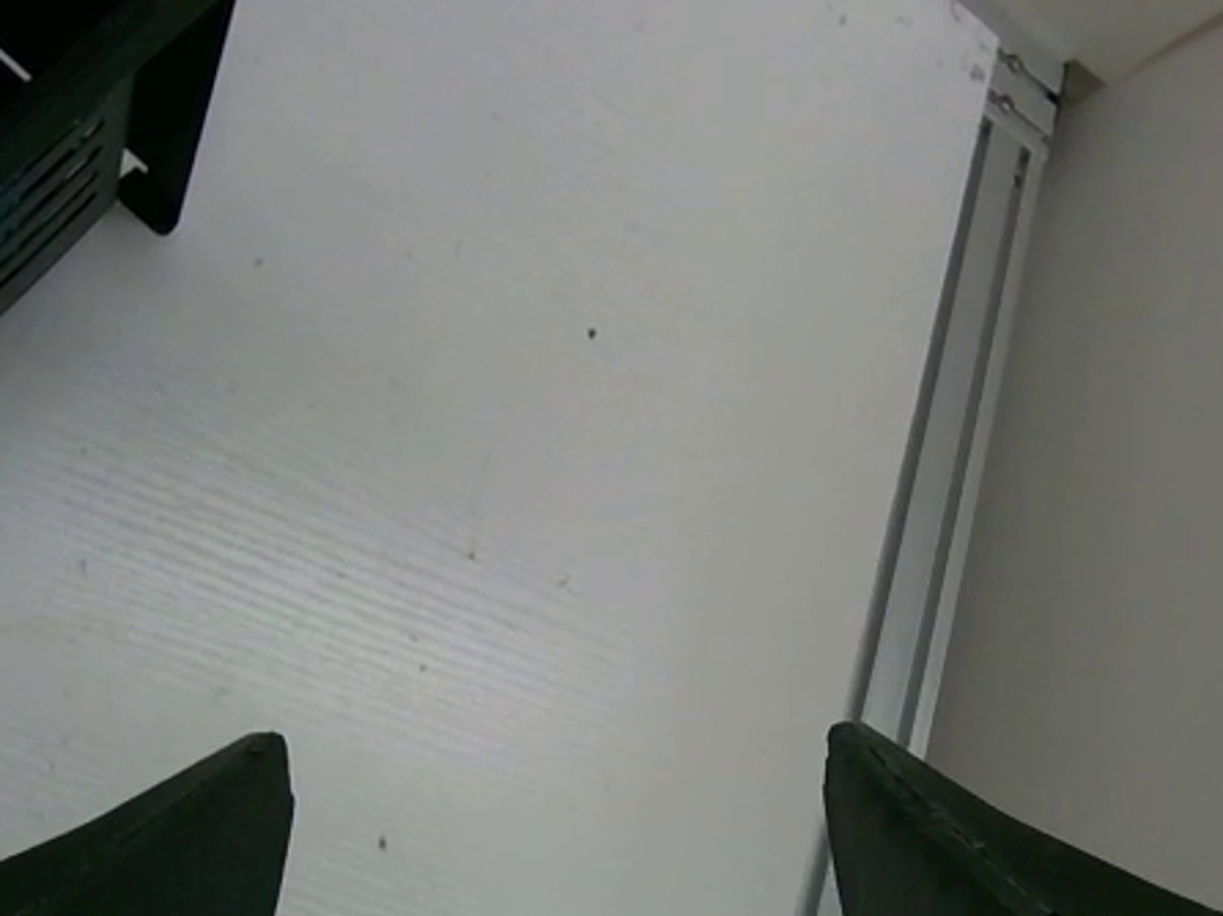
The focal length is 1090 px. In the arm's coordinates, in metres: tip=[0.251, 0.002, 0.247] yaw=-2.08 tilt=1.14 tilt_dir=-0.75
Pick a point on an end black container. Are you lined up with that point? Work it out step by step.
End black container: at (1, 157)
Spot straight below the gripper: (253, 803)
Gap right in the image: about -0.081 m
Gap up in the image: about 0.123 m
Image right, in the arm's axes = (cos(yaw), sin(yaw)) = (cos(-2.08), sin(-2.08)) = (-0.487, -0.873)
Image up, in the arm's axes = (-sin(yaw), cos(yaw)) = (0.873, -0.487)
Move = gap right * image right + gap up * image up = -0.081 * (-0.487, -0.873) + 0.123 * (0.873, -0.487) = (0.147, 0.011) m
New position = tip + move = (0.251, 0.002) + (0.147, 0.011) = (0.398, 0.013) m
Length of the move = sqrt(0.147^2 + 0.011^2) = 0.147 m
Lined up (within 0.02 m)? 0.147 >= 0.02, so no
